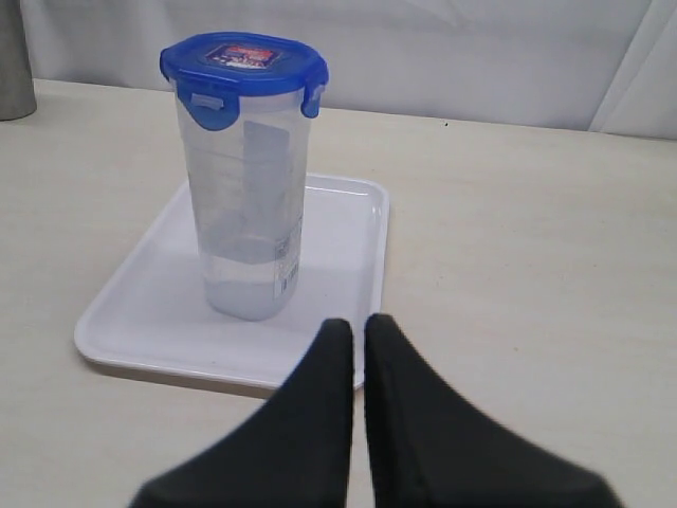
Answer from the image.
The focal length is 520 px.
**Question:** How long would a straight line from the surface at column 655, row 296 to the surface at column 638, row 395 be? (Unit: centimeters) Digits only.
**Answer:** 12.3

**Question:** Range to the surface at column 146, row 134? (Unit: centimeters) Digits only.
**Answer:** 61.4

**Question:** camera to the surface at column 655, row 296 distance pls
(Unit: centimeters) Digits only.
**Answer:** 44.3

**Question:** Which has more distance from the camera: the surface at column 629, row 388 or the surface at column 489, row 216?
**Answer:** surface at column 489, row 216

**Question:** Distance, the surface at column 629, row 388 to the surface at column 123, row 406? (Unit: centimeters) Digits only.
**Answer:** 33.0

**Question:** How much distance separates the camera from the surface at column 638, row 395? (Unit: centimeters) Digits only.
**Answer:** 35.3

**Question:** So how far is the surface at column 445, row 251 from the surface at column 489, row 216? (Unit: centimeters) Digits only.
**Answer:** 8.5

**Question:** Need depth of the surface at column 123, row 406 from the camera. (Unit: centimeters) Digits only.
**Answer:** 31.4

